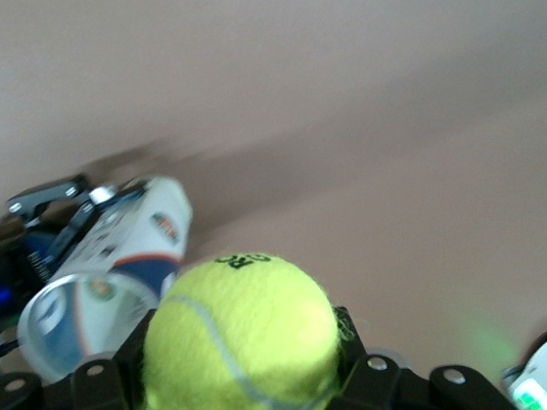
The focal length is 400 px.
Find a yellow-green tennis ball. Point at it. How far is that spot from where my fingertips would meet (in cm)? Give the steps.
Where the fingertips would meet: pixel (247, 322), depth ≈ 16.4 cm
Yellow-green tennis ball: pixel (242, 343), depth ≈ 11.1 cm
Forward = object depth - fingertip depth = 11.1 - 16.4 = -5.3 cm
Right of the fingertips ≈ 0.2 cm
Down from the fingertips ≈ -1.4 cm
Distance = √(forward² + right² + down²) = √((-5.3)² + 0.2² + (-1.4)²) = 5.5 cm
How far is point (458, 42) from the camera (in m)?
0.41
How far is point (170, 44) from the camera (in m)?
0.36
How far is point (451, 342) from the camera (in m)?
0.54
